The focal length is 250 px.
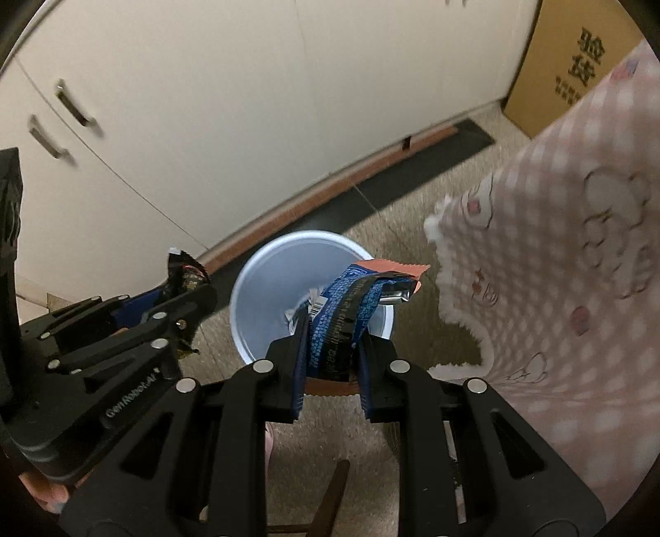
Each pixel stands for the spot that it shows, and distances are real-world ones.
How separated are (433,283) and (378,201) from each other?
0.275 metres

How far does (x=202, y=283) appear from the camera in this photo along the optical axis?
0.145 meters

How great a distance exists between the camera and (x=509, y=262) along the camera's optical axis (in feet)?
0.674

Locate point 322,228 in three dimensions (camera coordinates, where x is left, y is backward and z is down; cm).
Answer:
(2.4, -69.7, -7.2)

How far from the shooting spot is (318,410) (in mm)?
528

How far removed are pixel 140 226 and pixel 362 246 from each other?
21.28 inches

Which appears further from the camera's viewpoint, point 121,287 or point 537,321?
point 121,287

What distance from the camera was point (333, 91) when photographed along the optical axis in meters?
0.430

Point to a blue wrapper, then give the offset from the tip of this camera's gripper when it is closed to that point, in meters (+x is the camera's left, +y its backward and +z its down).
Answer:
(350, 317), offset (-0.006, 0.036, -0.013)

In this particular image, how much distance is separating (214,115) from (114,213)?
268 mm

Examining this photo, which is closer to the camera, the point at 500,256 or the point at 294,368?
the point at 294,368

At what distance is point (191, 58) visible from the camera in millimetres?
235

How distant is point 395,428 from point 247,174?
67.4 cm

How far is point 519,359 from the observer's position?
20.7 centimetres

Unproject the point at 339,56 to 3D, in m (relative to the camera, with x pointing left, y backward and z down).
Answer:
(-0.015, -0.361, -0.360)

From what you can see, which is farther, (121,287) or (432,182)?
(432,182)

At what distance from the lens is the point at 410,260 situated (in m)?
0.637

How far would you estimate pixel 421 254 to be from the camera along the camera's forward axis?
64.0 cm
